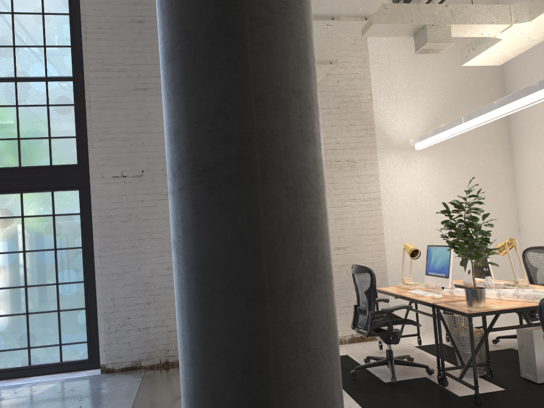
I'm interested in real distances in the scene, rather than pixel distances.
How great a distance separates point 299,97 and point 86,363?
17.5 feet

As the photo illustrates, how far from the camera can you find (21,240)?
18.8 ft

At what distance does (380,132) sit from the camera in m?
6.24

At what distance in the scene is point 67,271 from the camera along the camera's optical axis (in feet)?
19.0

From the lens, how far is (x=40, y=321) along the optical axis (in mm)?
5696

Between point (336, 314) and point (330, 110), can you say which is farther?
point (330, 110)

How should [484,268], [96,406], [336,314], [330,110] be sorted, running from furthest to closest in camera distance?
[330,110]
[484,268]
[96,406]
[336,314]

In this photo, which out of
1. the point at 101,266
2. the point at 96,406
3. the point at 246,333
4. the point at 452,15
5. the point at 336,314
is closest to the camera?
the point at 246,333

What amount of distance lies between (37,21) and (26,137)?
1.47 metres

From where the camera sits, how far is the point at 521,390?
3.97 metres

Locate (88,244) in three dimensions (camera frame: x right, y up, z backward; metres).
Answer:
(-2.25, -0.41, -5.79)

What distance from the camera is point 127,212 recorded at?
5.63 meters

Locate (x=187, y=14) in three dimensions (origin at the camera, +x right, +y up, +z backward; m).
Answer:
(-0.25, 0.58, -1.39)

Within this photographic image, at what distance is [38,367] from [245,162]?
5437 mm

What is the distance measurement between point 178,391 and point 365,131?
3.88m

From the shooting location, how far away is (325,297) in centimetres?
143

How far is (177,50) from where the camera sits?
1.42 metres

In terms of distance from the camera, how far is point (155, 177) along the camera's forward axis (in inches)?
225

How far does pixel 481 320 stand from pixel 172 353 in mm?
4072

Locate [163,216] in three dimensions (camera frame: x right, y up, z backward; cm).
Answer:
(-131, -6, -570)

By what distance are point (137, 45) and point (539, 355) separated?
5.41m

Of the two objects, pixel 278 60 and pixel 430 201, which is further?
pixel 430 201

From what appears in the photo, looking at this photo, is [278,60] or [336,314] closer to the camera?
[278,60]
